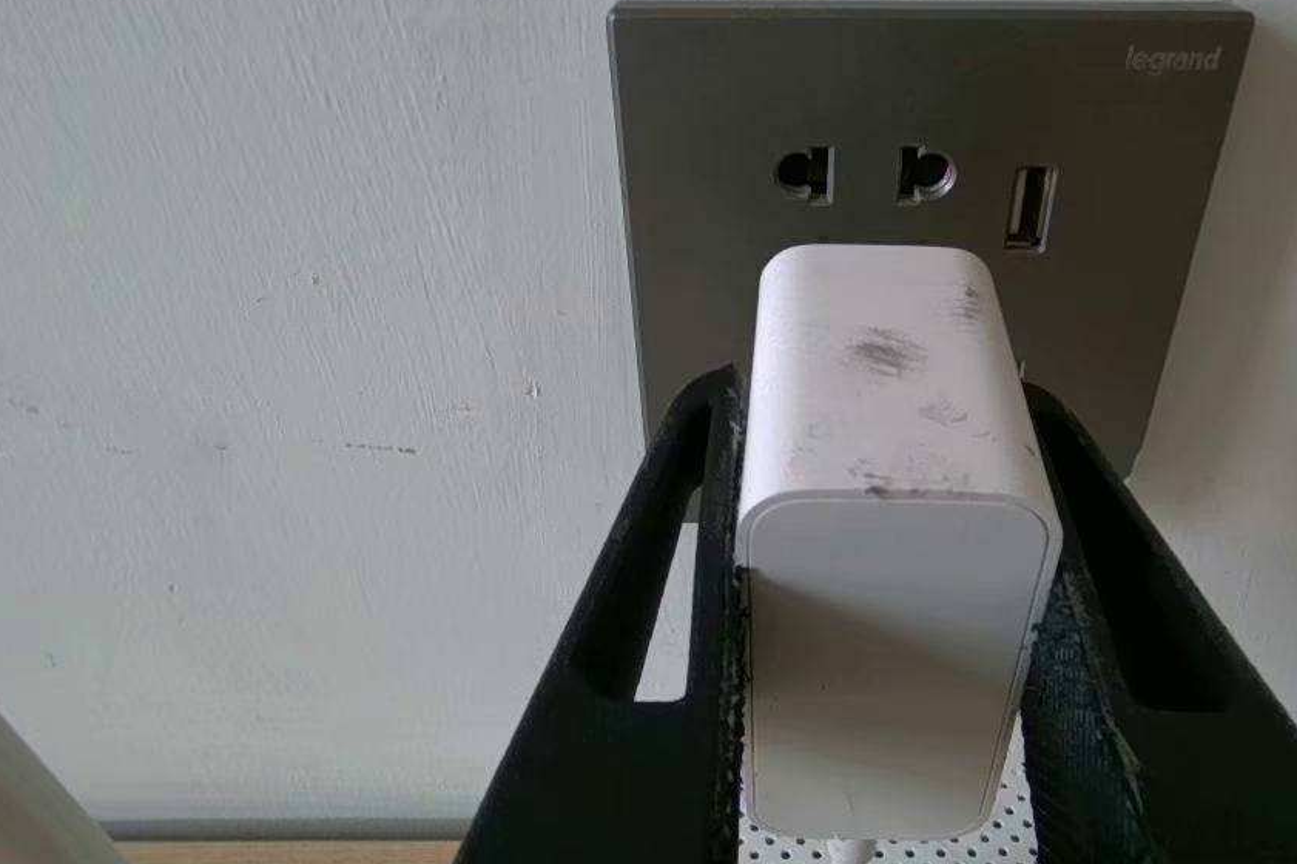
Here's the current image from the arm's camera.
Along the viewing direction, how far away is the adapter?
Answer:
3.5 inches.
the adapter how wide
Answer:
1.2 inches.
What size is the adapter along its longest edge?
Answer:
2.8 inches.
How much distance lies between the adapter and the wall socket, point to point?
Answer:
2.8 inches.
